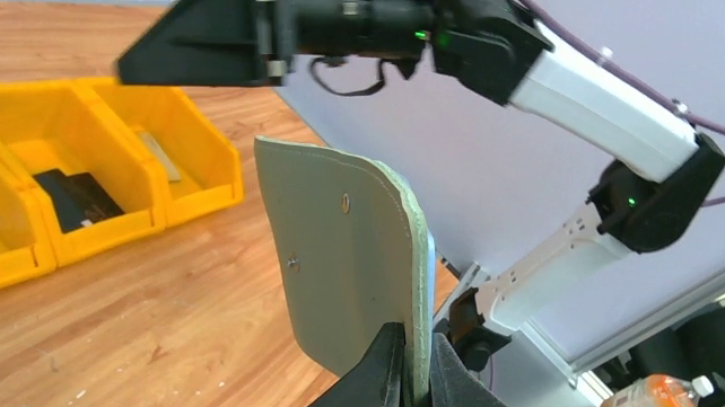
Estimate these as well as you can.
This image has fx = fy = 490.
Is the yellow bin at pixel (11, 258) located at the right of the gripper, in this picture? no
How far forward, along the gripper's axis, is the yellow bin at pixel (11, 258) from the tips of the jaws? 192 mm
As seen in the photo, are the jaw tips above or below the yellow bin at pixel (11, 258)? below
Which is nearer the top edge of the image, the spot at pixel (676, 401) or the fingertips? the fingertips
